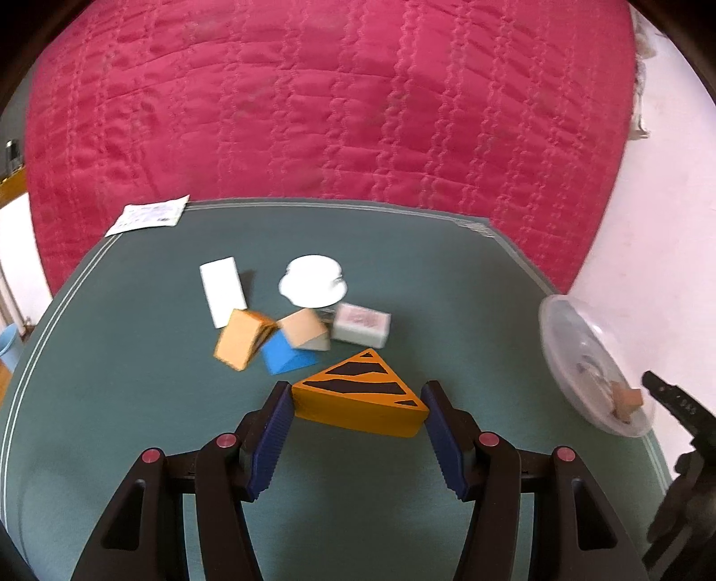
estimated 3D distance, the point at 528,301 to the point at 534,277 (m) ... 0.098
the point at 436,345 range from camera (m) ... 0.253
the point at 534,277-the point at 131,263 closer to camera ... point at 131,263
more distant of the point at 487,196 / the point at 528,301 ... point at 487,196
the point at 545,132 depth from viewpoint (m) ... 0.432
